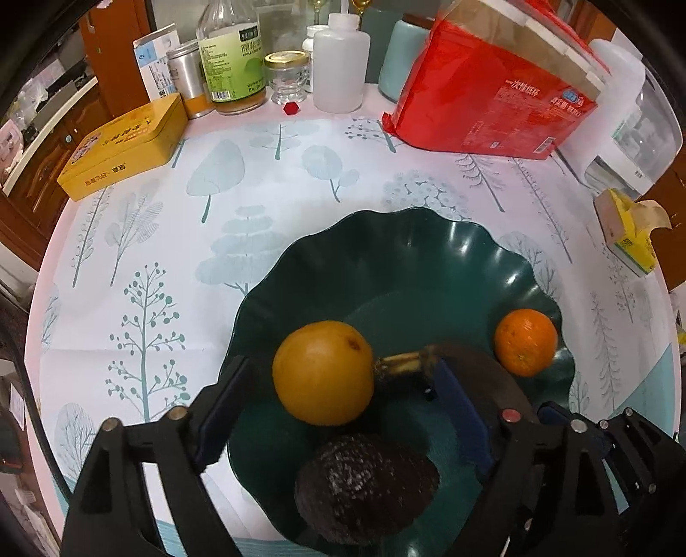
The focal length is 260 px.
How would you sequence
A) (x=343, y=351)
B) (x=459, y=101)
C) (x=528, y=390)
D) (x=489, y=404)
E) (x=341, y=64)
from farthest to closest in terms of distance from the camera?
1. (x=341, y=64)
2. (x=459, y=101)
3. (x=528, y=390)
4. (x=343, y=351)
5. (x=489, y=404)

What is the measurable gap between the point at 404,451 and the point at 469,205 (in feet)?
0.699

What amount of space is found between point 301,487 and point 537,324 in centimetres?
15.6

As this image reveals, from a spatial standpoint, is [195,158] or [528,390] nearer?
[528,390]

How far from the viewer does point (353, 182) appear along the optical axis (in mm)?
215

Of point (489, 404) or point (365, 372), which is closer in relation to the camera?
point (489, 404)

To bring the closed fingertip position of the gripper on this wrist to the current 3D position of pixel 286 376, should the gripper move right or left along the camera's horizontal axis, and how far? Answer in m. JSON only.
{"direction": "left", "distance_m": 0.024}

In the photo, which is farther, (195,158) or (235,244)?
(195,158)

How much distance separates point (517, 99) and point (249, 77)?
0.285m

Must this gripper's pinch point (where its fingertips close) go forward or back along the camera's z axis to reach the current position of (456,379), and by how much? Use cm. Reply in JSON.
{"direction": "back", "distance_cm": 4.4}

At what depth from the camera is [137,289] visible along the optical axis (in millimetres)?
164

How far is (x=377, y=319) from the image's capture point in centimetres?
16.4

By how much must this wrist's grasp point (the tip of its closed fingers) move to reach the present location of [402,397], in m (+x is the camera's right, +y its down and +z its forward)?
(0.037, 0.029, 0.015)

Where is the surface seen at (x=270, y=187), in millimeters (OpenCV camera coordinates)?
(-60, -88, 207)

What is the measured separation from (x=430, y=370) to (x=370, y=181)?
0.166 m

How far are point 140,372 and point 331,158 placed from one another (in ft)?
0.794

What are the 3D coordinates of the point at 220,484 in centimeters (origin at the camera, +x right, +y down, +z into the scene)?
(-7.7, 12.3, 12.0)

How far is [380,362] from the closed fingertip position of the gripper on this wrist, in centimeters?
2.2

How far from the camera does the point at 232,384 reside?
85 millimetres

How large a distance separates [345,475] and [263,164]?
24.4 cm

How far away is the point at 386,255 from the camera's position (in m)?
0.171

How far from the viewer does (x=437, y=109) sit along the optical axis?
0.616 feet

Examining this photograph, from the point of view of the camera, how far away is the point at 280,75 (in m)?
0.228

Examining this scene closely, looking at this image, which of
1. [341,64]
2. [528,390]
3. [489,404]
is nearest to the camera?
[489,404]

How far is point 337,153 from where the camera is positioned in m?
0.230

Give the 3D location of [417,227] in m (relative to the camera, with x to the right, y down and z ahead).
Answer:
(0.052, -0.044, 0.173)

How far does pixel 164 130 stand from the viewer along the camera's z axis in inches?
7.76
